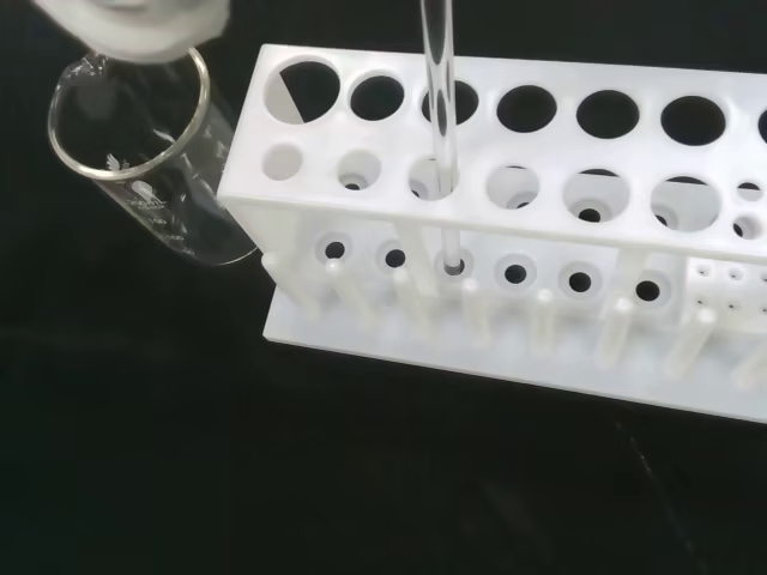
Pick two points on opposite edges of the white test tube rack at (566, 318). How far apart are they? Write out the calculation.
True size ~ 13.1 cm
Edges: (488, 376), (507, 60)
Apparent size = sqrt((507 - 488)**2 + (376 - 60)**2) = 317 px
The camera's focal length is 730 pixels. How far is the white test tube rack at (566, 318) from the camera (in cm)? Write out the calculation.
Distance from the camera = focal length * true size / apparent size = 730 * 13.1 / 317 = 30.2 cm
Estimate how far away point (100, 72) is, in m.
0.309
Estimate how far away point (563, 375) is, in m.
0.312
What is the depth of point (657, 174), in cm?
24.8
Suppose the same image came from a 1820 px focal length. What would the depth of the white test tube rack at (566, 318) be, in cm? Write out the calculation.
Distance from the camera = focal length * true size / apparent size = 1820 * 13.1 / 317 = 75.2 cm
